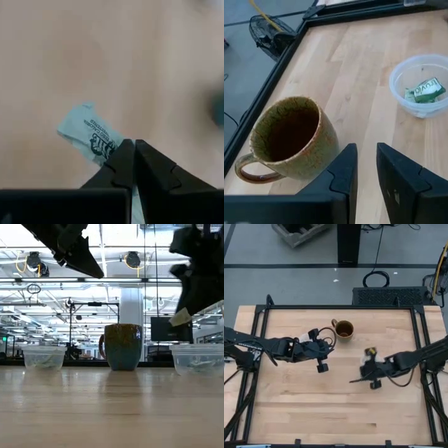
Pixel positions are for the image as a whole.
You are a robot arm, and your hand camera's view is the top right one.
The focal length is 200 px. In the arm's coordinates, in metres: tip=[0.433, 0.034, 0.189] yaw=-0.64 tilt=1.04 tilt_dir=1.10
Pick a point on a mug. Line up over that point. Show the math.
Mug: pixel (292, 138)
Where the gripper would land: (395, 219)
Error right in the image ≈ -0.137 m
Error up in the image ≈ 0.109 m
Image right, in the arm's axes = (cos(yaw), sin(yaw)) = (cos(-0.64), sin(-0.64)) = (0.802, -0.597)
Image up, in the arm's axes = (-sin(yaw), cos(yaw)) = (0.597, 0.802)
Move = error right × image right + error up × image up = -0.137 × (0.802, -0.597) + 0.109 × (0.597, 0.802) = (-0.045, 0.169) m
Target = tip + move = (0.433, 0.034) + (-0.045, 0.169) = (0.388, 0.203) m
Distance to move = √((-0.045)² + 0.169²) = 0.175 m
Lined up before the move (within 0.02 m)? 0.175 ≥ 0.02, so no
